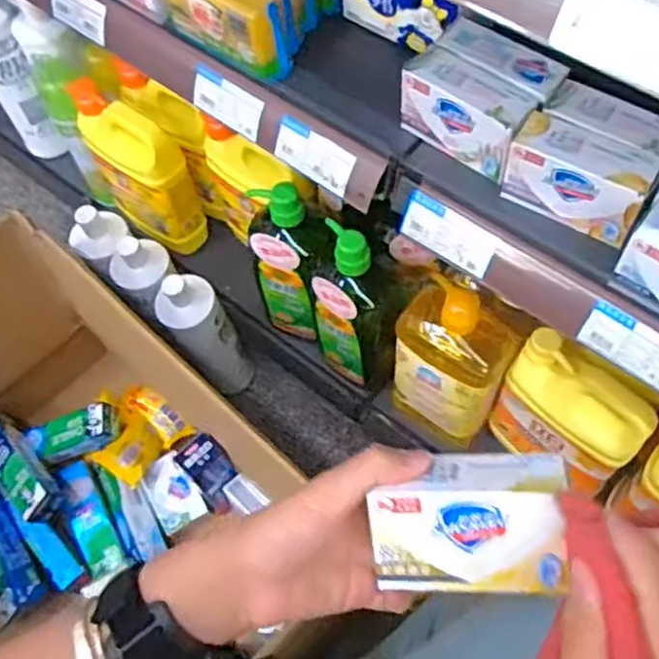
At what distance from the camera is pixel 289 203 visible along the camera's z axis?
733 mm

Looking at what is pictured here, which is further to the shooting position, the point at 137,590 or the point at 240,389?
the point at 240,389

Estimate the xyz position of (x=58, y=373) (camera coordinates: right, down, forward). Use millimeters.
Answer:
(-392, 64, 1029)

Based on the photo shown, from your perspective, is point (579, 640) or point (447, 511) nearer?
point (579, 640)

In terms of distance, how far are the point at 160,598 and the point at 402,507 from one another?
129 millimetres

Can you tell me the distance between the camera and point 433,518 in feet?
1.088

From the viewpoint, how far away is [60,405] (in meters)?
1.070

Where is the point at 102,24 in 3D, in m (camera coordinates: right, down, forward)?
(-0.220, -0.297, 0.697)

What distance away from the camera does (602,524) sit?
0.288 meters

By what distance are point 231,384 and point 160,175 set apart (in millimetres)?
332

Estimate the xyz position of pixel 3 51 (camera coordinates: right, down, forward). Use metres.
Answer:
(-0.442, -0.378, 0.977)

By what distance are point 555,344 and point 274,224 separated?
1.061ft

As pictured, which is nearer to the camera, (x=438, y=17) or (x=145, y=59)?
(x=438, y=17)

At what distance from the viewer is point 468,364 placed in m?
0.700

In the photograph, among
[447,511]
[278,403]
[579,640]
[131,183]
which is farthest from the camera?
[278,403]

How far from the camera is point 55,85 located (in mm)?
905

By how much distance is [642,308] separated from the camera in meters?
0.478

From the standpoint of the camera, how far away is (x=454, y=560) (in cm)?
34.0

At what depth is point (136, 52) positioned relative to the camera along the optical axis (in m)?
0.691

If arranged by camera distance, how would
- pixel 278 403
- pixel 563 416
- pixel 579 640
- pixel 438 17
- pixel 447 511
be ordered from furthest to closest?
pixel 278 403, pixel 563 416, pixel 438 17, pixel 447 511, pixel 579 640

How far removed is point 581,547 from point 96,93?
0.804 m

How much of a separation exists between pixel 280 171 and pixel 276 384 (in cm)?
35.1

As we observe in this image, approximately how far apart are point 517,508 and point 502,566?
0.034 m
